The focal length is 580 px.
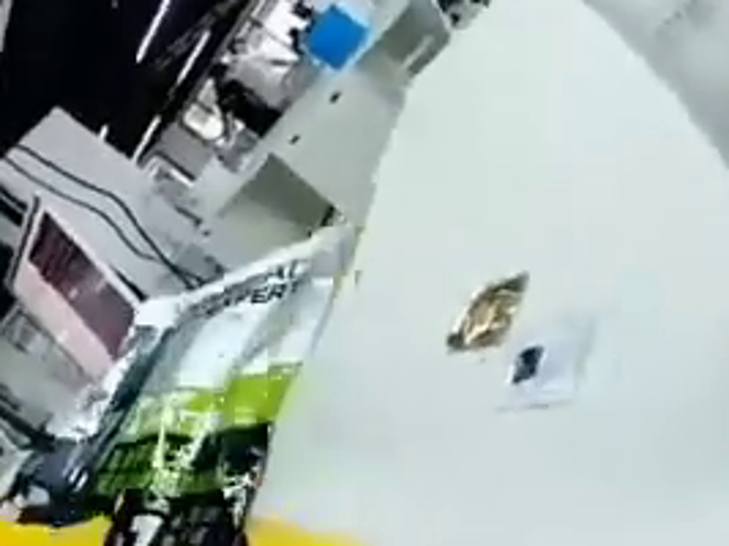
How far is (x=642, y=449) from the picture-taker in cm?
24.2

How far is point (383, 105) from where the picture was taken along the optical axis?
2729mm

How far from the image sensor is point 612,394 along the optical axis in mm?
282

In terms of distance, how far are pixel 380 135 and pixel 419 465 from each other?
8.499 feet

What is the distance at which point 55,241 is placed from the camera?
639 mm

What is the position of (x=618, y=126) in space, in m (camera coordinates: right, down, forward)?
(0.216, -0.113, 0.430)

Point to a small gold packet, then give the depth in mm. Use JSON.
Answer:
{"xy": [490, 312], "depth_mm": 437}

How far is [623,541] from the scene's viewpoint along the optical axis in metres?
0.215

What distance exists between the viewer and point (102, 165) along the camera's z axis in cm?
435.5

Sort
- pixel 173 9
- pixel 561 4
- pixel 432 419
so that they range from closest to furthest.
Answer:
pixel 432 419
pixel 561 4
pixel 173 9

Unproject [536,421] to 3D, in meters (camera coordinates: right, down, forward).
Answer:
(0.104, 0.083, 0.317)

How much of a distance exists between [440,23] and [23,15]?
2994mm

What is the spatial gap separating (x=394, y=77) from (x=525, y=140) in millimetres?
2390

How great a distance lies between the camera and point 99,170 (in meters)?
4.336

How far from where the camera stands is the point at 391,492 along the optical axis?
1.235 feet

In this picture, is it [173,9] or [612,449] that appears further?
[173,9]

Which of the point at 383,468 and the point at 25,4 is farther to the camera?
the point at 25,4

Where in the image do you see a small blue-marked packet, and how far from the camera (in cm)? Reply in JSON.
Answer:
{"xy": [536, 364], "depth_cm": 35.2}

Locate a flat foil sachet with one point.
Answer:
(208, 449)

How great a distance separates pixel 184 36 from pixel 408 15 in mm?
3721
